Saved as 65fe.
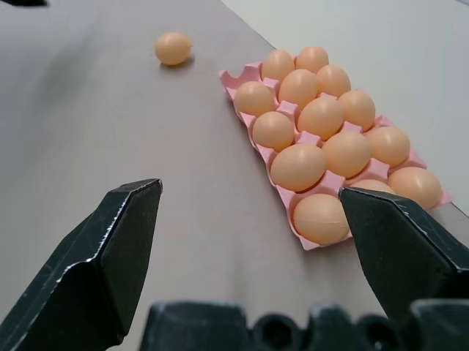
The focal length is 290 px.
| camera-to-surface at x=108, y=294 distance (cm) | 6.0 |
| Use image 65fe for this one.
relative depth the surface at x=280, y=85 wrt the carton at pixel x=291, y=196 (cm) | 7.7 |
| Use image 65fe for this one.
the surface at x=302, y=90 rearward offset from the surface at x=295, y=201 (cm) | 6.0 |
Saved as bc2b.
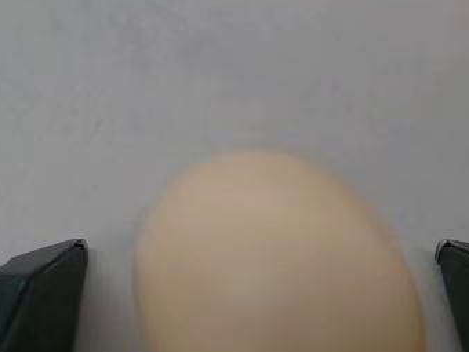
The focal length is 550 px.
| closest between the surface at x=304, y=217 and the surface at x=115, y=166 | surface at x=304, y=217 |
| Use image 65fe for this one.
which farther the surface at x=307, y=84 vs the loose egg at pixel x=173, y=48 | loose egg at pixel x=173, y=48 |
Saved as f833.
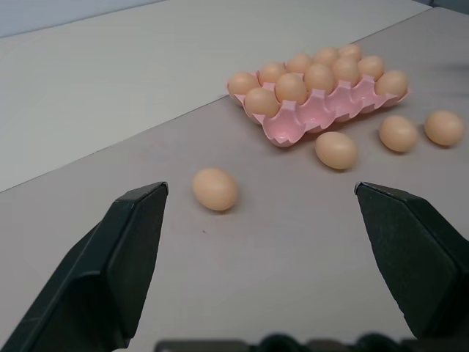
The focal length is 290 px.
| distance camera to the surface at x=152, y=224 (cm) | 8.6 |
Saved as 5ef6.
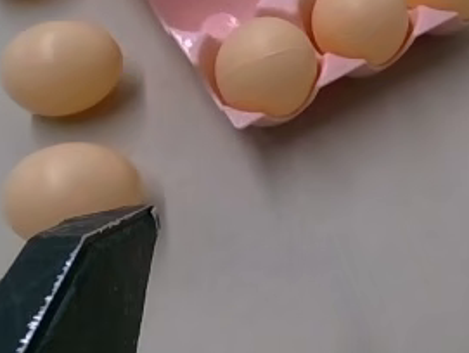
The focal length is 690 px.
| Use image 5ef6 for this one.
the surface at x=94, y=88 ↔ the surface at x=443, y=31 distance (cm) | 15.2 |
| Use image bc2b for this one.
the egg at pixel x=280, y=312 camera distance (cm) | 7.4 |
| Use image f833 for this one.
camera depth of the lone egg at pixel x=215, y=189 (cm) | 26.5 |
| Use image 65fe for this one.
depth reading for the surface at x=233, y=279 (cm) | 21.5 |
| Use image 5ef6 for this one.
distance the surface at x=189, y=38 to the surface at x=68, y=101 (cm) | 5.4 |
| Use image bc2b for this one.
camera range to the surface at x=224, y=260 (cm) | 8.0 |
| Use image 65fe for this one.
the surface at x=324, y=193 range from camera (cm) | 23.7 |
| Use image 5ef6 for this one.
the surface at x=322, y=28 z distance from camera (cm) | 26.3 |
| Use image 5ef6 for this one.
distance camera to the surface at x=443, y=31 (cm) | 29.7 |
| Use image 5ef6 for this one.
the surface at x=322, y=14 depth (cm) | 26.5 |
